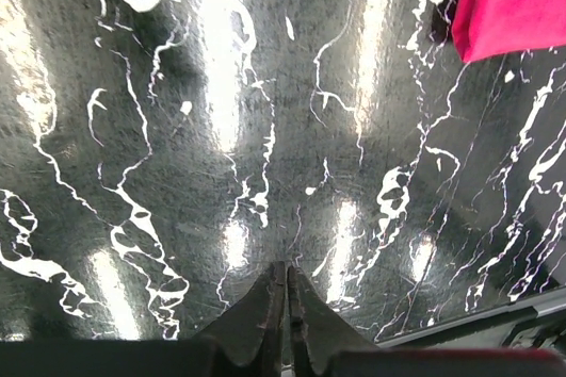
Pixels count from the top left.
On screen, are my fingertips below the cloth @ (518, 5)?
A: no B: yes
B

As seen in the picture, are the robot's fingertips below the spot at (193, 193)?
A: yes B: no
A

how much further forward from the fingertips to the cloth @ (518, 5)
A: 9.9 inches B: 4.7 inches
B

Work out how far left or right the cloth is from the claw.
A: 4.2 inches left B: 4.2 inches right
B

